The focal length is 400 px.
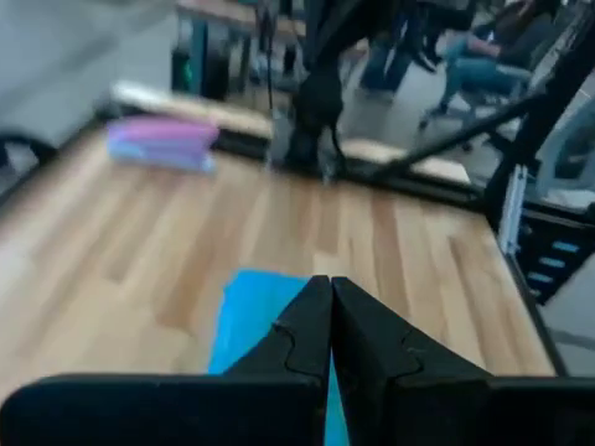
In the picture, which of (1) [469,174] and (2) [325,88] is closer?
(2) [325,88]

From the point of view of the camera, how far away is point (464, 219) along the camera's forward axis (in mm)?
718

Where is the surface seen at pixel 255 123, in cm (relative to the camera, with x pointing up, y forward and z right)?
(19.3, 78.1, -8.0)

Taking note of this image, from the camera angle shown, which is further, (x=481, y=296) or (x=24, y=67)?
(x=24, y=67)

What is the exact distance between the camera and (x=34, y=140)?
0.547 meters

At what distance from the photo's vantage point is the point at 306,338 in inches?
2.76

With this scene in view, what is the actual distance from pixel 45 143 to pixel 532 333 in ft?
2.350

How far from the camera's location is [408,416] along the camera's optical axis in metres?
0.054

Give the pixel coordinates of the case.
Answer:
(254,325)

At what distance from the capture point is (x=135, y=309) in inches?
16.93

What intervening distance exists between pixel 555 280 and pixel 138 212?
0.844 metres

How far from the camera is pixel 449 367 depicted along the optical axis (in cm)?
6.0

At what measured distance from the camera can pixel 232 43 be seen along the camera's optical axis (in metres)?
1.710

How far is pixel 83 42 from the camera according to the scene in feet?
8.681

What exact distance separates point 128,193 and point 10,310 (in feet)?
0.722

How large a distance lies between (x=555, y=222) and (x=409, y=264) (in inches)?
15.62

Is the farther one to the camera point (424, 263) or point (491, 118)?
point (491, 118)

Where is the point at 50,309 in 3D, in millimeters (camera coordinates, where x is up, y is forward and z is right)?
(-88, 408, -253)
